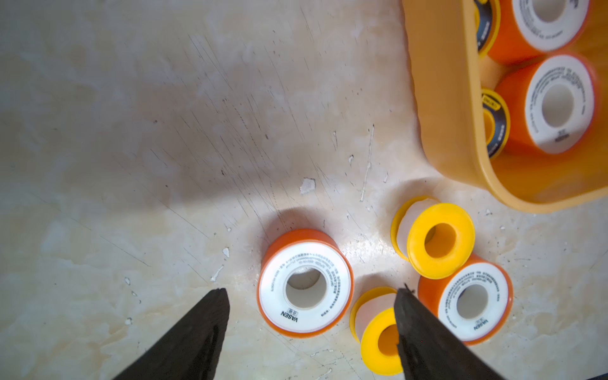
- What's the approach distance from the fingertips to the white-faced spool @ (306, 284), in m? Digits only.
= 0.059
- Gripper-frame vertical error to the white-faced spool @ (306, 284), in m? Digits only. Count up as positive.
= -0.060
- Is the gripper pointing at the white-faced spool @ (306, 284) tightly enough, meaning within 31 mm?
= no
